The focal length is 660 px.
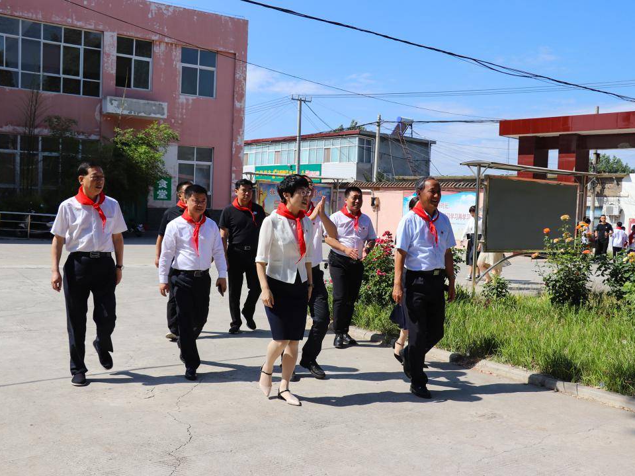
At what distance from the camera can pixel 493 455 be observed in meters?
4.42

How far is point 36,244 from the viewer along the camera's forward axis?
70.4 ft

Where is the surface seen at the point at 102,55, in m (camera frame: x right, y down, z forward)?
(-9.00, -7.62, 27.69)

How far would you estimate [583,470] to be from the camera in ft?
13.8

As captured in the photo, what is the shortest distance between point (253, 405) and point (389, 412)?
1.12 metres

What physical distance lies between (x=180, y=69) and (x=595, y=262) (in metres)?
23.6

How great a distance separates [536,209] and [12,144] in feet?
71.3

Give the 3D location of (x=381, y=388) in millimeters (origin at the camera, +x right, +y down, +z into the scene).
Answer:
(593, 1383, 6027)

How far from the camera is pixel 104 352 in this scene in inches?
240

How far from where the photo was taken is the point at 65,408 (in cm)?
511

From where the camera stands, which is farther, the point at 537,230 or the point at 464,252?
the point at 537,230

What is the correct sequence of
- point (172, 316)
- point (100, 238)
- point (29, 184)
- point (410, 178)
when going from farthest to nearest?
point (410, 178), point (29, 184), point (172, 316), point (100, 238)

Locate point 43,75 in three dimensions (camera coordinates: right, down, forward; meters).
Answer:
(-11.12, -6.62, 26.92)

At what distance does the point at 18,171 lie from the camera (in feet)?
87.4

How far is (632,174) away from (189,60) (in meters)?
25.0

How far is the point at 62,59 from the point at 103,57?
5.28ft

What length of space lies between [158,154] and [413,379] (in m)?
22.6

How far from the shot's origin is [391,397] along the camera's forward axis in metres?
5.75

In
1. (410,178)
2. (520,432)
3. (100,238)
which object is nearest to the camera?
(520,432)

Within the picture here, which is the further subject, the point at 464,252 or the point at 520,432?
the point at 464,252

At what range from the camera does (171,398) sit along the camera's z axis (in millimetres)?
5502

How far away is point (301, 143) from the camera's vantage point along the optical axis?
5952 cm

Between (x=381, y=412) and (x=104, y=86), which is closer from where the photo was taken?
(x=381, y=412)
